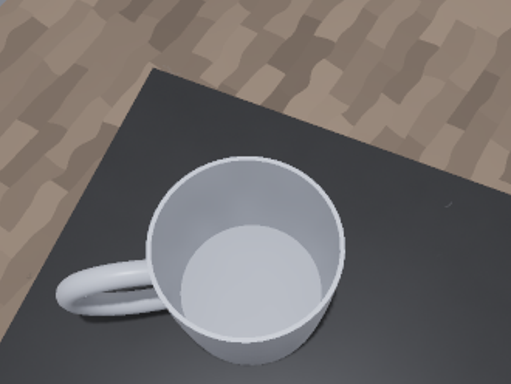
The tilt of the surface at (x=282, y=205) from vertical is 3 degrees.
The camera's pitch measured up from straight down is 25 degrees.
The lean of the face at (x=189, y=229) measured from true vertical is 3 degrees.
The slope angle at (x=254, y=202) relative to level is 87 degrees.
